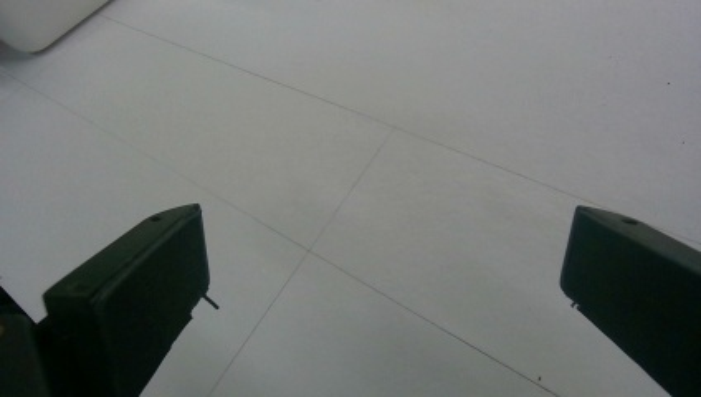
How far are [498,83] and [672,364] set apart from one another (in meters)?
0.20

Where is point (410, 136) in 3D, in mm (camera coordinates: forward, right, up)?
(217, 37, 37)

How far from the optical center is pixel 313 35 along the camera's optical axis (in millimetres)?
277

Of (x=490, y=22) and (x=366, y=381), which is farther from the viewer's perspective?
(x=490, y=22)

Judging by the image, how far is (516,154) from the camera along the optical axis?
201 millimetres

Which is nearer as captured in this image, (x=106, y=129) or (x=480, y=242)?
(x=480, y=242)

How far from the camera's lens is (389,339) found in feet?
0.54

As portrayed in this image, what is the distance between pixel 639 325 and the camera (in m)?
0.07

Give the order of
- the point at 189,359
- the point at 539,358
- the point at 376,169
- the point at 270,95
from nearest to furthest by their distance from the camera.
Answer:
the point at 539,358, the point at 189,359, the point at 376,169, the point at 270,95

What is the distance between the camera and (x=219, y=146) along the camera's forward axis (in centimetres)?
23.7

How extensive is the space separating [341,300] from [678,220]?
0.17m

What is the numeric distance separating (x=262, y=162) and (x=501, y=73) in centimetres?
16.4

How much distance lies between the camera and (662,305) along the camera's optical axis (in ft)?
0.22

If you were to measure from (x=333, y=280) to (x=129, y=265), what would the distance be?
127 millimetres

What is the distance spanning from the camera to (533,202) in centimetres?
18.6

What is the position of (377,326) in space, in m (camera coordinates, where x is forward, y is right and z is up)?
(0.169, 0.013, -0.060)

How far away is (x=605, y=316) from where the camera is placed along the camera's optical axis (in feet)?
0.26

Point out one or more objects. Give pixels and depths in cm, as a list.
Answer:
- bin [40,22]: 30.5 cm
